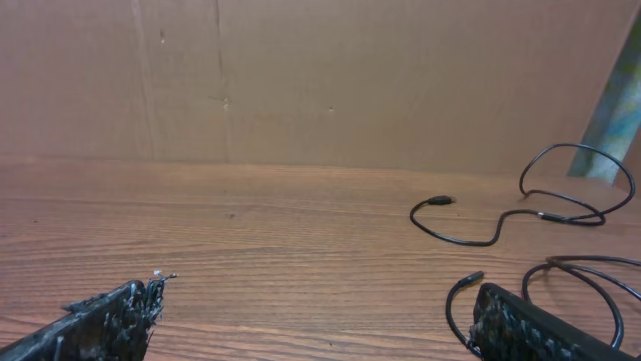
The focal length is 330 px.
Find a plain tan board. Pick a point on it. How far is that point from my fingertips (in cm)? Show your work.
Where the fingertips would meet: pixel (316, 298), depth ≈ 9.5 cm
Plain tan board: pixel (411, 84), depth ≈ 56.5 cm
Forward = object depth - fingertip depth = 56.5 - 9.5 = 47.0 cm
Right of the fingertips ≈ 16.3 cm
Down from the fingertips ≈ -19.9 cm
Straight-line distance = √(forward² + right² + down²) = √(47.0² + 16.3² + (-19.9)²) = 53.6 cm
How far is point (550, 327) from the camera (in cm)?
6.6
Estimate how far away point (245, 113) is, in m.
0.60
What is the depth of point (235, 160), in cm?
63.6
